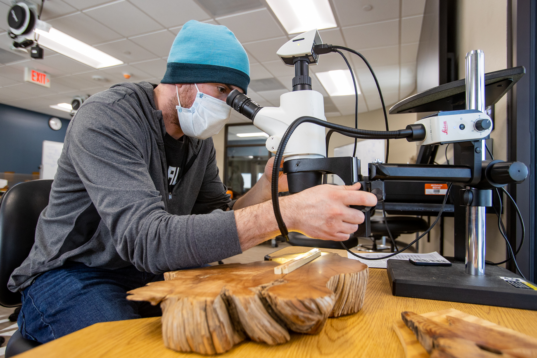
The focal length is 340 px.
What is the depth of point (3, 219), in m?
0.746
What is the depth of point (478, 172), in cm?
59.6
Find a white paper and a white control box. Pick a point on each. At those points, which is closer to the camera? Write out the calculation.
White paper: at (396, 257), depth ≈ 79.3 cm
White control box: at (456, 126), depth ≈ 58.9 cm
Comparison: 58.9 < 79.3
Answer: white control box
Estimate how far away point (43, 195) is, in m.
0.836
